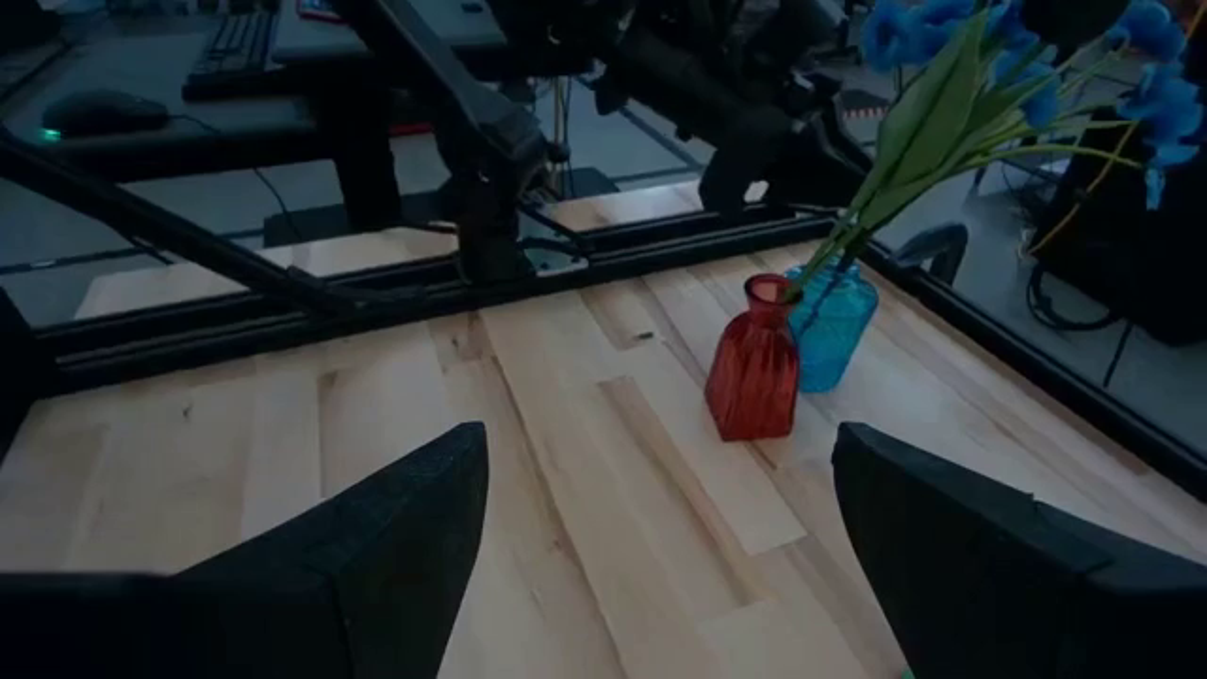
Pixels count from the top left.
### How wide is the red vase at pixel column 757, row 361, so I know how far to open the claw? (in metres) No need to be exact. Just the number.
0.05

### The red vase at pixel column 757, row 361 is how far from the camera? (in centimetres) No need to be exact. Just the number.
40

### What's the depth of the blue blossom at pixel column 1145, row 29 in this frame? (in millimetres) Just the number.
263

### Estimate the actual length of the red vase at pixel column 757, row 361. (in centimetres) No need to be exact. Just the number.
11

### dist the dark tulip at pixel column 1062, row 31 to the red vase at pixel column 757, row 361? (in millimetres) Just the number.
225

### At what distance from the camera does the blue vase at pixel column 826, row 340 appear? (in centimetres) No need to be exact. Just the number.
44

